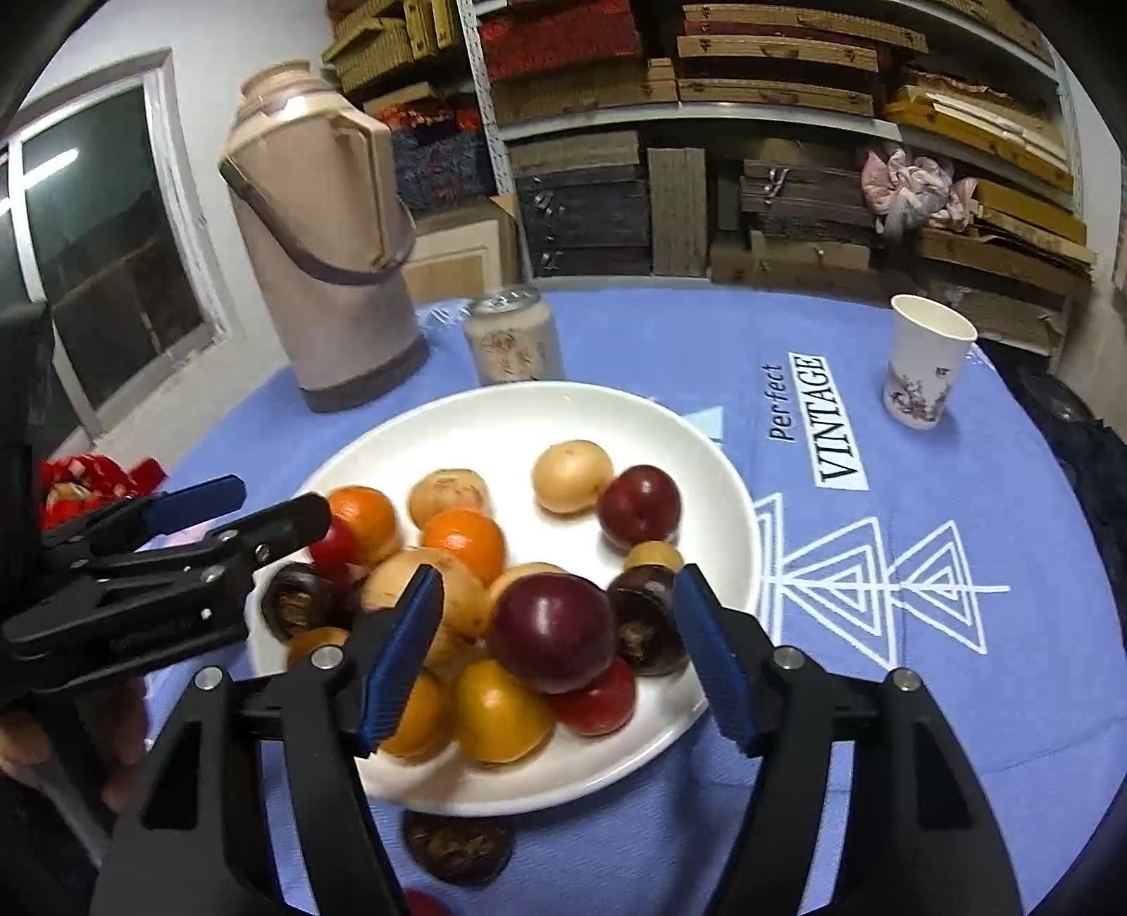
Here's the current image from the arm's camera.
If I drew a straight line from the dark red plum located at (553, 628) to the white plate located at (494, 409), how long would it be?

20.1 centimeters

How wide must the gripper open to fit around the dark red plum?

3.8 centimeters

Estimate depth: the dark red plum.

11.3 centimeters

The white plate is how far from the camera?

29.2 centimeters

